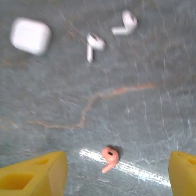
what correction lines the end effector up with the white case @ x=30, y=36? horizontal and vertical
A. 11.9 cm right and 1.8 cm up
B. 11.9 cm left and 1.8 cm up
B
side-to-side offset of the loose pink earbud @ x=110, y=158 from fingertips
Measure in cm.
0.8 cm left
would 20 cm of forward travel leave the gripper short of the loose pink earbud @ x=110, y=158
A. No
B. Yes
A
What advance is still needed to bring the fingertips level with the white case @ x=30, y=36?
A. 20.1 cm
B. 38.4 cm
A
